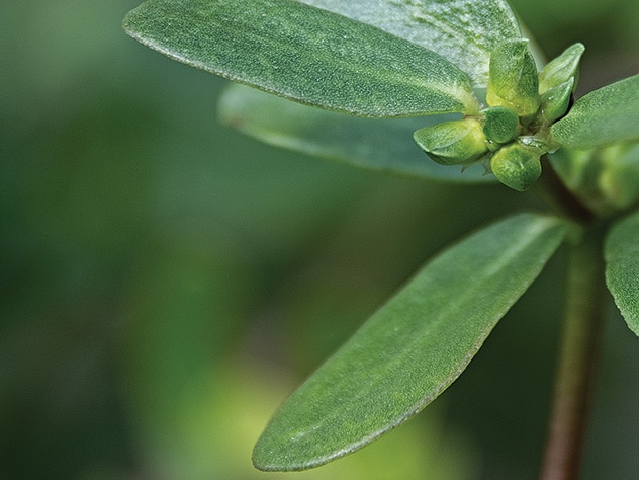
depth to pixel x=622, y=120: 109mm
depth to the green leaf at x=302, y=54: 110mm
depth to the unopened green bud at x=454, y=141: 117mm
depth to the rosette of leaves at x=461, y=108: 116mm
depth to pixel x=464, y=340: 113mm
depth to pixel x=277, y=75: 107mm
